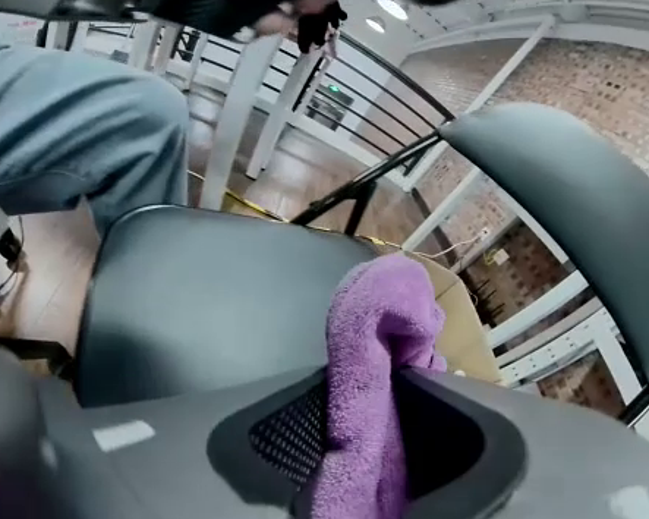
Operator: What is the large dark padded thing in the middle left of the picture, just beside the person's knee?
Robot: A chair seat
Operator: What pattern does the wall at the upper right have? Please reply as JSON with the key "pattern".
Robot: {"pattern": "brick"}
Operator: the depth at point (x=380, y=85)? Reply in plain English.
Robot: Depth: 174.4 cm.
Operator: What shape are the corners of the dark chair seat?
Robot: The corners of the seat are rounded.
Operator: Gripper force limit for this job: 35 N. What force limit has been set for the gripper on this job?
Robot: The gripper force limit is set to 35 N.
